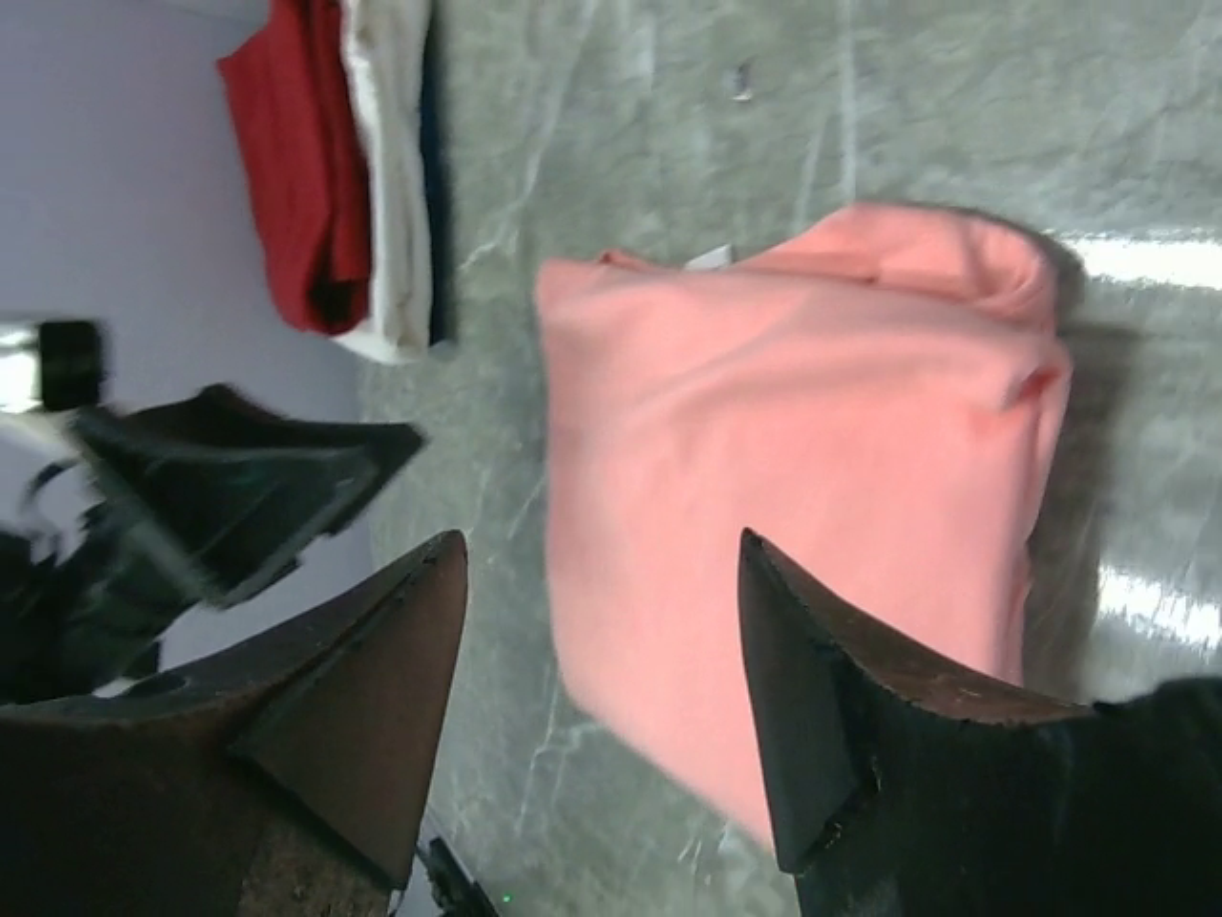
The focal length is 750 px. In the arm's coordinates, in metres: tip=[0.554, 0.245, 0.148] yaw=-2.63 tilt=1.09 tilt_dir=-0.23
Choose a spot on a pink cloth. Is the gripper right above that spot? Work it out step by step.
Pink cloth: pixel (846, 392)
Going straight down, the gripper lands at: (928, 469)
Gap right in the picture ≈ -0.027 m
Gap up in the picture ≈ 0.019 m
Picture right, in the arm's axes = (cos(yaw), sin(yaw)) = (cos(-2.63), sin(-2.63)) = (-0.872, -0.490)
Picture up, in the arm's axes = (-sin(yaw), cos(yaw)) = (0.490, -0.872)
Move = gap right * picture right + gap up * picture up = -0.027 * (-0.872, -0.490) + 0.019 * (0.490, -0.872) = (0.033, -0.003) m
New position = tip + move = (0.554, 0.245) + (0.033, -0.003) = (0.587, 0.242) m
Length of the move = sqrt(0.033^2 + (-0.003)^2) = 0.033 m
Lined up (within 0.02 m)? 0.033 >= 0.02, so no
